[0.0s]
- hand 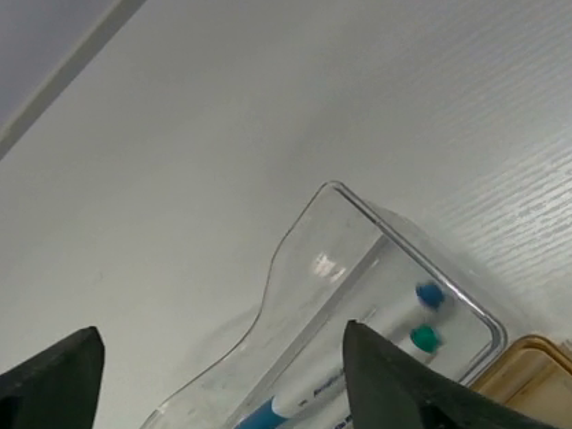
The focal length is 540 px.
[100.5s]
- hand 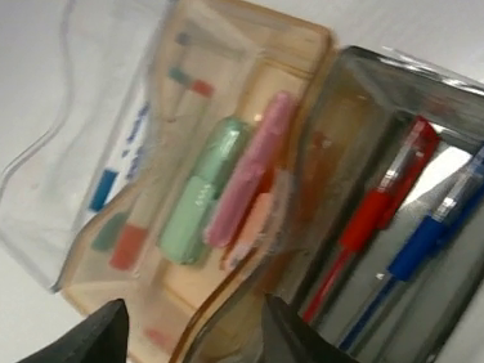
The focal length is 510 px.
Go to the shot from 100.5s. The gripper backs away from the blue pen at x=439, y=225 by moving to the left.
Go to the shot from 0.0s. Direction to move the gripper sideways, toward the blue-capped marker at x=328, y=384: right.
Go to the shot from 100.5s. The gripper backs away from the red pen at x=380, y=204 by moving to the left.
